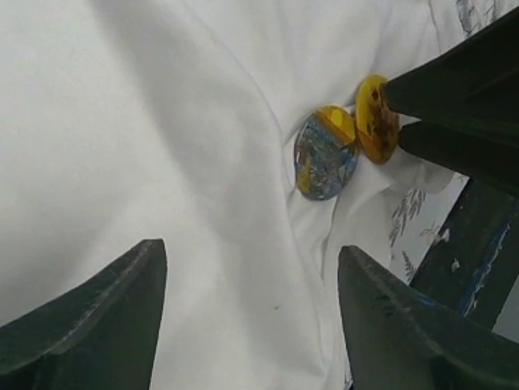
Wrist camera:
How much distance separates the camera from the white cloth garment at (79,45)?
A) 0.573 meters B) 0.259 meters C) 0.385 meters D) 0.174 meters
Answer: D)
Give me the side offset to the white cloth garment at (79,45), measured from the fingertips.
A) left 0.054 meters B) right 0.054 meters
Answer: A)
